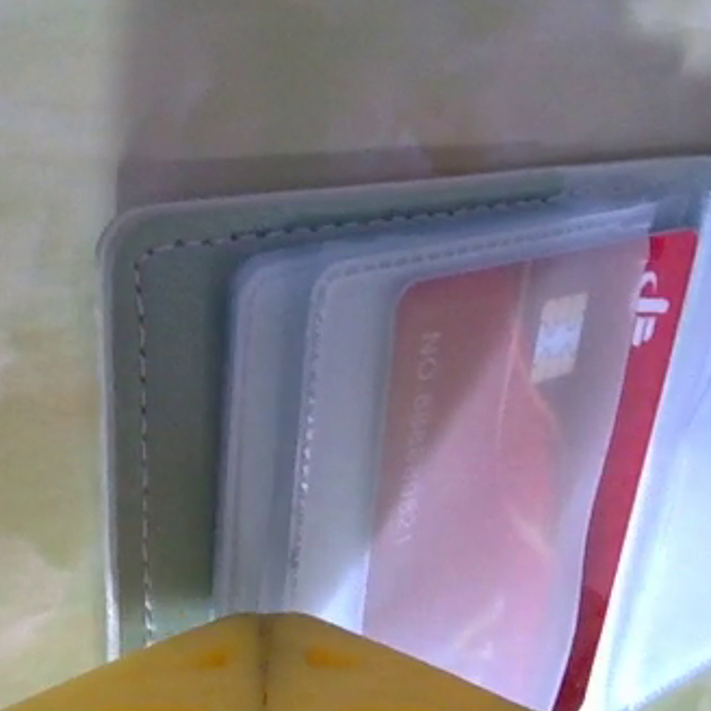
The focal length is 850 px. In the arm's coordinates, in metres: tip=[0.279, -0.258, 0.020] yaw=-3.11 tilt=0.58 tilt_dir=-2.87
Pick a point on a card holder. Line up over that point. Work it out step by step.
Card holder: at (131, 428)
Where the gripper would land: (265, 605)
Offset right in the picture ~ -0.012 m
Offset up in the picture ~ 0.024 m
Picture right, in the arm's axes = (cos(yaw), sin(yaw)) = (cos(-3.11), sin(-3.11)) = (-1.000, -0.032)
Picture up, in the arm's axes = (-sin(yaw), cos(yaw)) = (0.032, -1.000)
Move = offset right * picture right + offset up * picture up = -0.012 * (-1.000, -0.032) + 0.024 * (0.032, -1.000) = (0.013, -0.024) m
Target = tip + move = (0.279, -0.258) + (0.013, -0.024) = (0.292, -0.282) m
Length of the move = sqrt(0.013**2 + (-0.024)**2) = 0.027 m
Lined up to begin with (within 0.02 m)? 0.027 >= 0.02, so no
